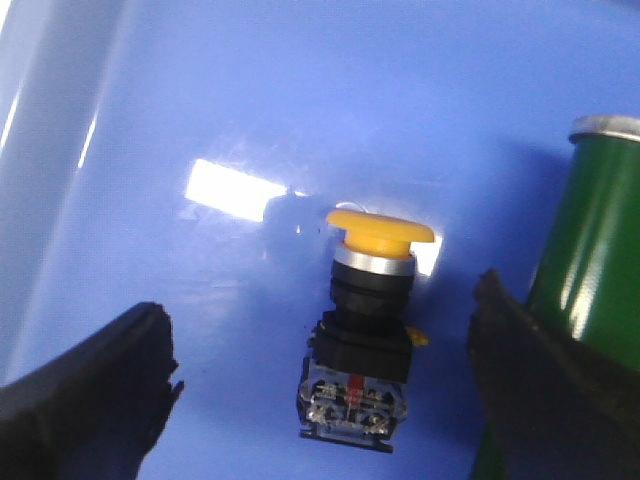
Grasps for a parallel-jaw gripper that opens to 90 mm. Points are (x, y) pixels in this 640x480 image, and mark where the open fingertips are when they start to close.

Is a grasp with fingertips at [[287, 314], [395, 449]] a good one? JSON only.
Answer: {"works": true}

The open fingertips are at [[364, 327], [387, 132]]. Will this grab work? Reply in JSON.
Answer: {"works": false, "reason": "finger_hits_object"}

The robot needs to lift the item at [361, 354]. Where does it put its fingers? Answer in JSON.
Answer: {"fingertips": [[312, 265], [425, 274]]}

